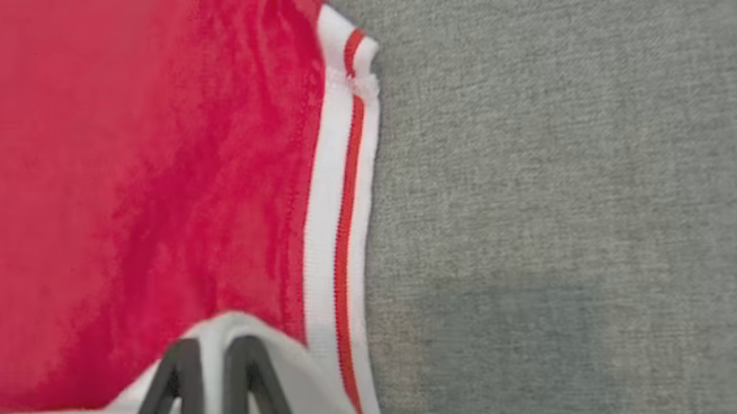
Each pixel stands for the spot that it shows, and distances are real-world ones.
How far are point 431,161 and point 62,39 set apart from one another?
0.404ft

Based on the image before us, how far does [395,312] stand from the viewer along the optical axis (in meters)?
0.17

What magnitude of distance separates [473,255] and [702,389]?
5.4 centimetres

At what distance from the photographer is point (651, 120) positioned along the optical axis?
0.550 ft

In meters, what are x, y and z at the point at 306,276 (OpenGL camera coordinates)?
(-0.016, -0.018, -0.167)

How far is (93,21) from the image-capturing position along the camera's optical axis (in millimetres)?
198

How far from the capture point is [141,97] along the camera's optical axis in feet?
0.59

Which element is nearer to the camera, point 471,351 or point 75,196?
point 471,351

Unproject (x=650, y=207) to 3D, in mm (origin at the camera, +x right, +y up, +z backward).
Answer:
(61, -1, -163)

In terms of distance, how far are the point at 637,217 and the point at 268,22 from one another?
101 millimetres

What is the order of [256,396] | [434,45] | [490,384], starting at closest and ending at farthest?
1. [256,396]
2. [490,384]
3. [434,45]

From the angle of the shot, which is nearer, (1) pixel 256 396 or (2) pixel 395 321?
(1) pixel 256 396

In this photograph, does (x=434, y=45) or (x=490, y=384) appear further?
(x=434, y=45)

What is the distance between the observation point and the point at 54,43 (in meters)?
0.20

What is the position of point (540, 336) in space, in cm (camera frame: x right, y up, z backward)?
(3.9, -3.0, -16.0)

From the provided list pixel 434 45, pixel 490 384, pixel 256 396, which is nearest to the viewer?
pixel 256 396

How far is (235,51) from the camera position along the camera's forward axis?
0.18 meters

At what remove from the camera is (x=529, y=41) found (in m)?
0.18

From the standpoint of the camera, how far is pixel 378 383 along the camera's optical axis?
0.532 feet

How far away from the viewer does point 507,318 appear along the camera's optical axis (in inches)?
6.35

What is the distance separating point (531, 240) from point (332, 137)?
0.05m

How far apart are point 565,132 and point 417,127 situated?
0.110ft

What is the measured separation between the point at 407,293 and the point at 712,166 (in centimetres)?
7.0
